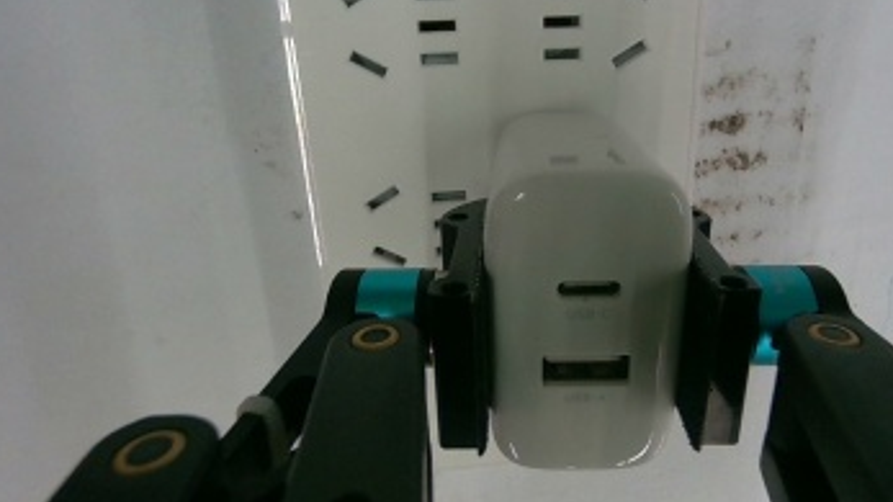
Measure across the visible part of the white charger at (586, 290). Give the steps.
Real span: about 2.8 cm
Edges: (495, 290), (683, 290)
Span in the image = 683 - 495 = 188 px
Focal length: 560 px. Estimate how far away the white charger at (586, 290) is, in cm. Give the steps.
Depth = focal length * real span / span in the image = 560 * 2.8 / 188 = 8.3 cm
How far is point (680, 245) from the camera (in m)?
0.080
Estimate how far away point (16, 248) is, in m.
0.147
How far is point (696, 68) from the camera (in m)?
0.120
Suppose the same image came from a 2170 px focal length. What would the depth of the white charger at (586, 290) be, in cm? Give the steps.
Depth = focal length * real span / span in the image = 2170 * 2.8 / 188 = 32.3 cm
